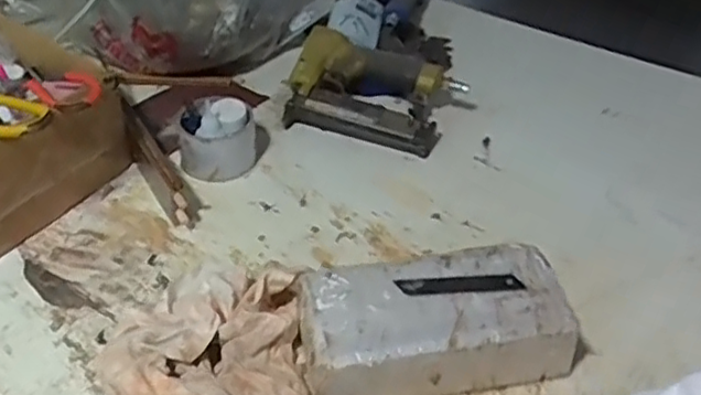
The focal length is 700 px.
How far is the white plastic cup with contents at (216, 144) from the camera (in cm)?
75.6
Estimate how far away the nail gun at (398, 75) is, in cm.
82.7
